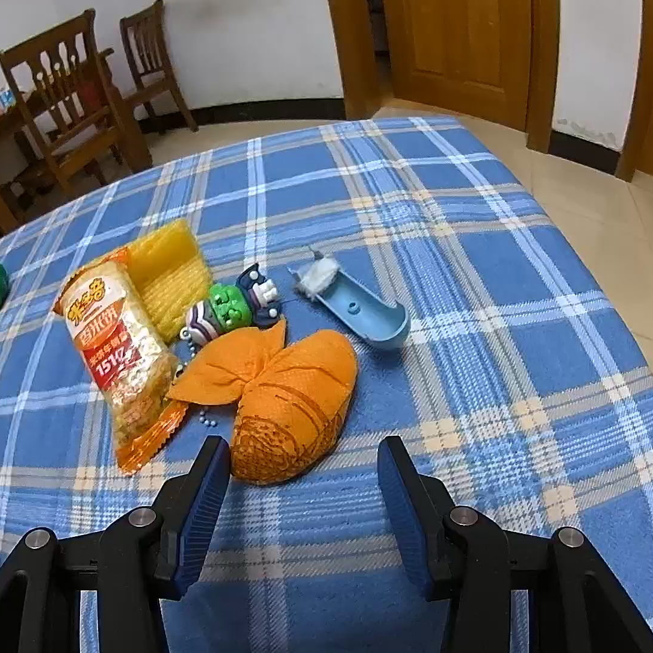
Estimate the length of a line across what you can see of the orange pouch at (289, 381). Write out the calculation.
Actual size: about 5.1 cm
Opposite edges: (233, 428), (344, 336)
Size in the image = sqrt((344 - 233)^2 + (428 - 336)^2) = 144 px
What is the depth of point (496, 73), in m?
1.224
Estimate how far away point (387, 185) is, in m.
0.223
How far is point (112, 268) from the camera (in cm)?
15.8
